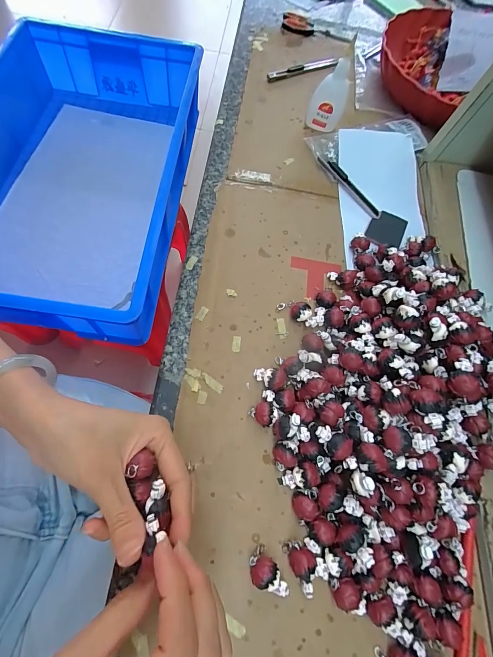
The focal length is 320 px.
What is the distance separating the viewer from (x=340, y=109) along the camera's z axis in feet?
1.356

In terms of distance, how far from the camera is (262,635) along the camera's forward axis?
9.47 inches

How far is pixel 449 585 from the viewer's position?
261mm

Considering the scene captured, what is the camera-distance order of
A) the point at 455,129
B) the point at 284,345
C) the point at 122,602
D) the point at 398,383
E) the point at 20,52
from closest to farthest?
the point at 122,602 → the point at 398,383 → the point at 284,345 → the point at 455,129 → the point at 20,52

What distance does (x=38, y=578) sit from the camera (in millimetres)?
305

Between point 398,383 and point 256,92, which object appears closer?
point 398,383

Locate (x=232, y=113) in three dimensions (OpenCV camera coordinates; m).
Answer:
(-0.021, -0.306, 0.431)

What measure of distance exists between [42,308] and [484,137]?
590mm

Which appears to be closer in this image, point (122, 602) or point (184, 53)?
point (122, 602)

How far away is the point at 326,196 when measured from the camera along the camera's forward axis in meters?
0.397

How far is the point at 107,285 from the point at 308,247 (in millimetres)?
392

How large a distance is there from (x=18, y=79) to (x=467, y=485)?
1.014 meters

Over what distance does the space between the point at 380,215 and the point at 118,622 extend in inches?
16.98

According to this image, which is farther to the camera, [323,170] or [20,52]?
[20,52]

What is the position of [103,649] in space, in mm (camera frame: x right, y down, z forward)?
(-72, 160, 162)

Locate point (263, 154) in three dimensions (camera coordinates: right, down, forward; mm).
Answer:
(21, -231, 405)

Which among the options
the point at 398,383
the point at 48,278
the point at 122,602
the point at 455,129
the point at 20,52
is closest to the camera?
the point at 122,602

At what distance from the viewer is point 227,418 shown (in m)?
0.285

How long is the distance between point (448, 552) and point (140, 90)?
3.276ft

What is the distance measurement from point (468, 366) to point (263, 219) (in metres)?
0.242

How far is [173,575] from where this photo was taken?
16.2 centimetres

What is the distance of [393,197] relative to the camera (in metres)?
0.413

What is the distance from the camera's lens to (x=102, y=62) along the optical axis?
0.711m
